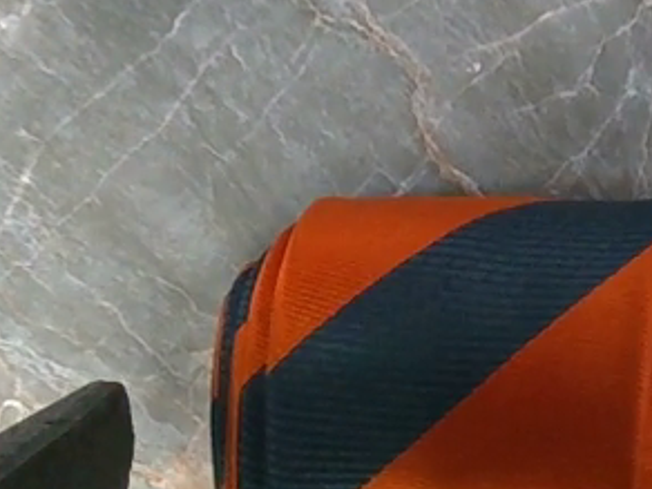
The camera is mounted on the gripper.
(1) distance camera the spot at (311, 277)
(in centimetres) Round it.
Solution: Looking through the camera, the spot at (311, 277) is about 13 cm away.
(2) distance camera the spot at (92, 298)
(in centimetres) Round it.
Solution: Looking through the camera, the spot at (92, 298) is about 16 cm away.
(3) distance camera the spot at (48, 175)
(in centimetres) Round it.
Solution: Looking through the camera, the spot at (48, 175) is about 16 cm away.
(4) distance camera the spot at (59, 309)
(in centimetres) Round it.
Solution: Looking through the camera, the spot at (59, 309) is about 17 cm away.
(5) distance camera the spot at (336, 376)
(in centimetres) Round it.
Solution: Looking through the camera, the spot at (336, 376) is about 12 cm away.
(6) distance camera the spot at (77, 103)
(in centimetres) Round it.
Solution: Looking through the camera, the spot at (77, 103) is about 16 cm away.
